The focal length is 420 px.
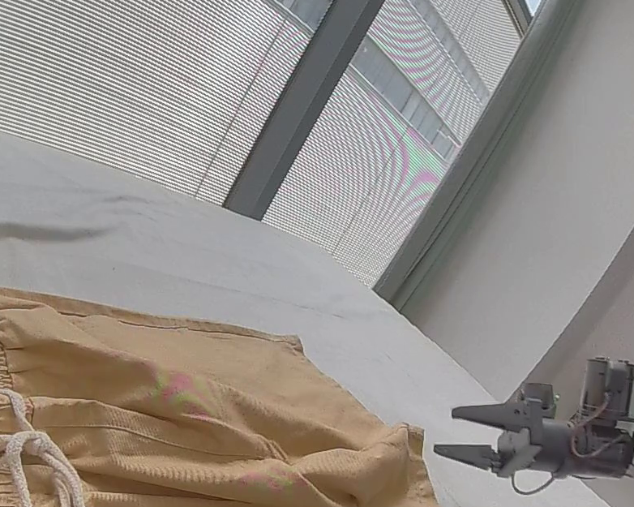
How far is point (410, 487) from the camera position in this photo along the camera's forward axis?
0.421 m

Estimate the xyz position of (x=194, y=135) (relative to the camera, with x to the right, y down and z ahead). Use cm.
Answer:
(-39.0, -40.3, 136.3)

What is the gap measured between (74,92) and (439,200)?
5.506 ft

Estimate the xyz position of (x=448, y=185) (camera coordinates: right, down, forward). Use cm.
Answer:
(64.9, -34.3, 212.5)

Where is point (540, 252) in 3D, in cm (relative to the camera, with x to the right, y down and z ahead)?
(107.5, -3.8, 199.7)

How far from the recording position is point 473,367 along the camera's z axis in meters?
2.026

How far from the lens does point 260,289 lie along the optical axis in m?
0.772

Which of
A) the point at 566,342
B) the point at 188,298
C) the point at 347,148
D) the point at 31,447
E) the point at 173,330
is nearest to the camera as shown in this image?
the point at 31,447

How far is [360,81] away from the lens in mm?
1647

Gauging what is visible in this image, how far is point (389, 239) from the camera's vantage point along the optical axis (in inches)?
85.99

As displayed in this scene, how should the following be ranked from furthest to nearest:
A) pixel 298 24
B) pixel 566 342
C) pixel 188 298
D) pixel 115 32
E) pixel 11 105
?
pixel 566 342 → pixel 298 24 → pixel 115 32 → pixel 11 105 → pixel 188 298

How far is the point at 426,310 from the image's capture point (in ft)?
7.255

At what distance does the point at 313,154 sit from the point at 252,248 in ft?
2.377

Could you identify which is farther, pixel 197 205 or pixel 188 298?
pixel 197 205

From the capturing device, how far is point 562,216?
197.8 cm

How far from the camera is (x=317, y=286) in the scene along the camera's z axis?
1.072m

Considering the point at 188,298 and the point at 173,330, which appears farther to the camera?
the point at 188,298

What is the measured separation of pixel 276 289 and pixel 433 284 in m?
1.558

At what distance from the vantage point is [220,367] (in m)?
0.418

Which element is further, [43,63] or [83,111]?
[83,111]

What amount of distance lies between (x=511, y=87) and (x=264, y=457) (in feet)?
7.464

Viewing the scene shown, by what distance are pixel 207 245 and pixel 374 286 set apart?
145.6cm

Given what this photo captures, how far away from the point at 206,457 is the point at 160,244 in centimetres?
51.1
